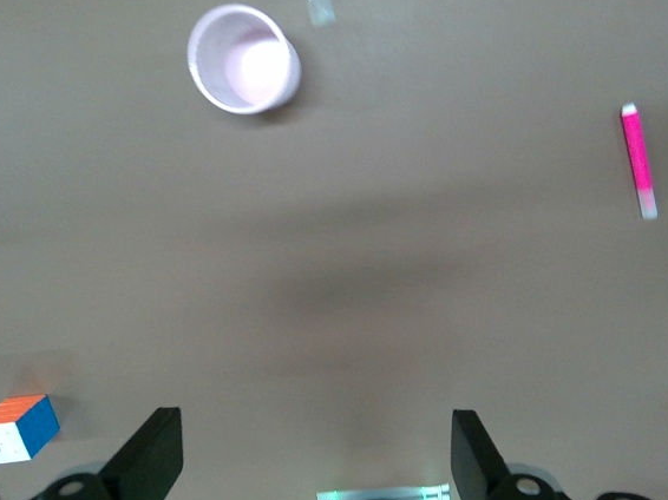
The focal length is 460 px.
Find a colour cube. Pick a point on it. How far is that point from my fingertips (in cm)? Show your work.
Where the fingertips would meet: pixel (318, 419), depth: about 16.4 cm
Colour cube: pixel (14, 427), depth: about 57.6 cm
Ahead = object depth - fingertip depth = 57.6 - 16.4 = 41.2 cm
Right of the fingertips: about -41.2 cm
Down from the fingertips: about 16.8 cm
Straight-line distance = sqrt(ahead^2 + right^2 + down^2) = sqrt(41.2^2 + (-41.2)^2 + 16.8^2) = 60.6 cm
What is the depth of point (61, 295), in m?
0.584
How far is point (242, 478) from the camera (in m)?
0.664
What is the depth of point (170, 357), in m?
0.607
